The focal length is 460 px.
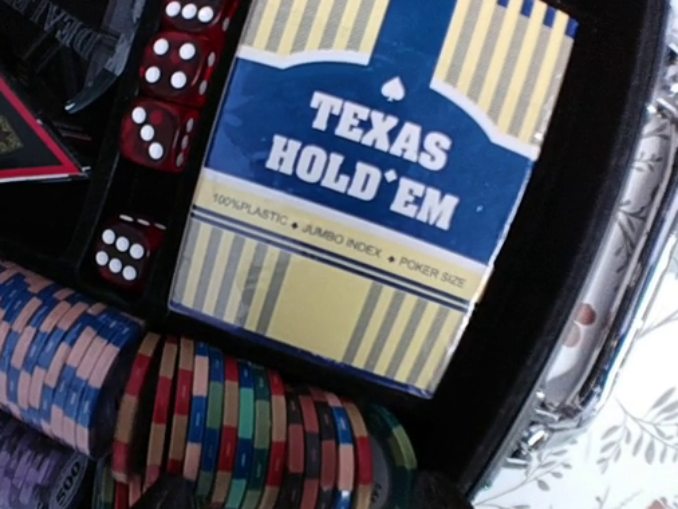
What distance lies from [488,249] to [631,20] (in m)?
0.058

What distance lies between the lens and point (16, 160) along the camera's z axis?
0.098m

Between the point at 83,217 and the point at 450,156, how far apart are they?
8.8 cm

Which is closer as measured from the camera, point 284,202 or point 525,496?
point 284,202

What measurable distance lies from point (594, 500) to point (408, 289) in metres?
0.123

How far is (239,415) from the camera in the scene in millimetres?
91

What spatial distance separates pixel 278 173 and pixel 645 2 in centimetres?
8.6

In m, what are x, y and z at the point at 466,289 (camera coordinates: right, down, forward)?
(0.027, 0.007, 0.095)

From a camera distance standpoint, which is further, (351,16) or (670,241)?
(670,241)

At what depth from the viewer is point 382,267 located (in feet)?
0.311

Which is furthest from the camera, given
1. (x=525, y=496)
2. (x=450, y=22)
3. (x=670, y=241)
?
(x=525, y=496)

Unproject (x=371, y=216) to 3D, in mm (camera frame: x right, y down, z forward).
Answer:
(7, -8, 92)

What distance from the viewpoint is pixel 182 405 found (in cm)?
8.9

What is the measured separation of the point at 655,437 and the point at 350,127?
0.496 ft

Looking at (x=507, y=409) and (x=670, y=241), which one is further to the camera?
(x=670, y=241)

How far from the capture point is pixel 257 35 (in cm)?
8.4

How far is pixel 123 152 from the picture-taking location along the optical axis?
0.323 ft

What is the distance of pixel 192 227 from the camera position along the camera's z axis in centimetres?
9.5

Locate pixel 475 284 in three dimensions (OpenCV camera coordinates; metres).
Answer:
(0.029, 0.006, 0.095)

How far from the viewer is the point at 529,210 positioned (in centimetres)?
9.1

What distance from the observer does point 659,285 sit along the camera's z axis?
11.0cm

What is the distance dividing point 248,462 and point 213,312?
3.4 cm

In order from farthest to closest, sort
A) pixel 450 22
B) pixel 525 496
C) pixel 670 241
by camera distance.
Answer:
1. pixel 525 496
2. pixel 670 241
3. pixel 450 22
